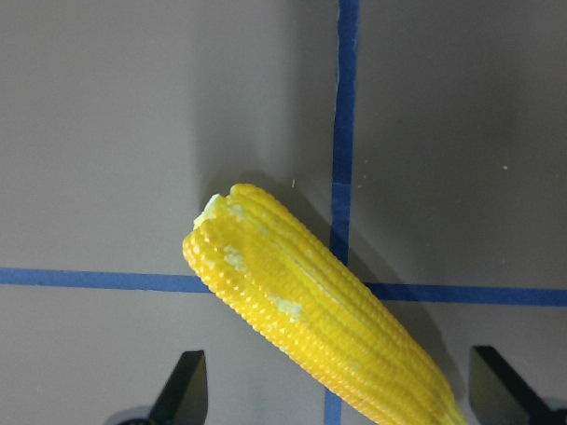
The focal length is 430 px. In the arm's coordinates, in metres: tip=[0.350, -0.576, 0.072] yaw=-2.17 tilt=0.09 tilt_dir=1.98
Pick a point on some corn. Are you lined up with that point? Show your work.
Corn: at (255, 256)
Where the gripper would land: (332, 320)
Gap right in the picture ≈ -0.033 m
Gap up in the picture ≈ 0.030 m
Picture right, in the arm's axes = (cos(yaw), sin(yaw)) = (cos(-2.17), sin(-2.17)) = (-0.564, -0.826)
Picture up, in the arm's axes = (-sin(yaw), cos(yaw)) = (0.826, -0.564)
Move = gap right · picture right + gap up · picture up = -0.033 · (-0.564, -0.826) + 0.030 · (0.826, -0.564) = (0.043, 0.010) m
Target = tip + move = (0.350, -0.576) + (0.043, 0.010) = (0.393, -0.566) m
Distance to move = √(0.043² + 0.010²) = 0.044 m
Lined up (within 0.02 m)? 0.044 ≥ 0.02, so no
